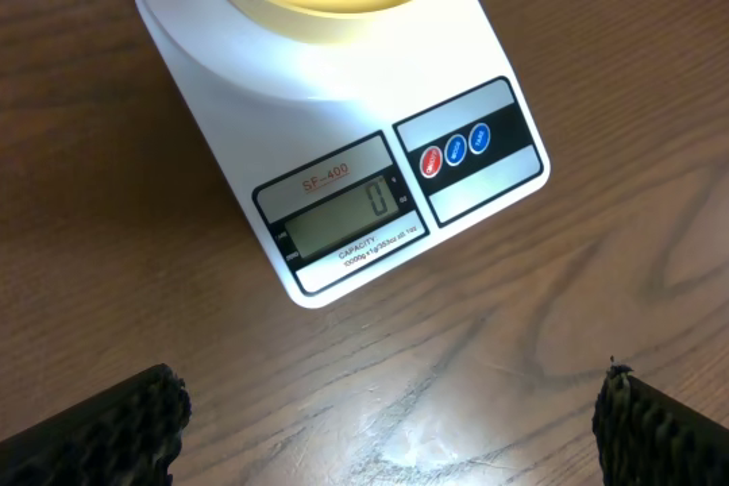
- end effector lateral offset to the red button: 0.7 inches right
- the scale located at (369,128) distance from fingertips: 5.6 inches
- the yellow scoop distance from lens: 6.0 inches
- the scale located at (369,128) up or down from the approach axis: up
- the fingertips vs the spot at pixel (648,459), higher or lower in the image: higher
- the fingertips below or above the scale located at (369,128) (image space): below
